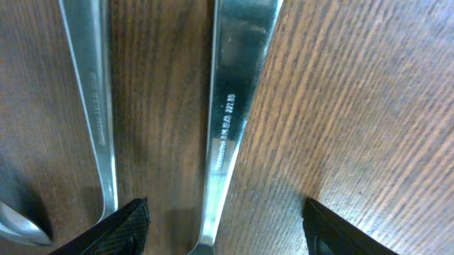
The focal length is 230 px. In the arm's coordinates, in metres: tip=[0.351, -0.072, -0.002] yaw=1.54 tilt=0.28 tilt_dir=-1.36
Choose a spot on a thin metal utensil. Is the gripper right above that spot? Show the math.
Thin metal utensil: pixel (246, 17)
Going straight down, the gripper lands at: (228, 198)
Offset right in the image ≈ 0.005 m
Offset up in the image ≈ 0.072 m
Image right, in the arm's axes = (cos(yaw), sin(yaw)) = (cos(1.54), sin(1.54)) = (0.031, 1.000)
Image up, in the arm's axes = (-sin(yaw), cos(yaw)) = (-1.000, 0.031)
Move = offset right × image right + offset up × image up = 0.005 × (0.031, 1.000) + 0.072 × (-1.000, 0.031) = (-0.072, 0.007) m
New position = tip + move = (0.351, -0.072) + (-0.072, 0.007) = (0.279, -0.065) m
Length of the move = √((-0.072)² + 0.007²) = 0.072 m
Lined up (within 0.02 m)? 0.072 ≥ 0.02, so no
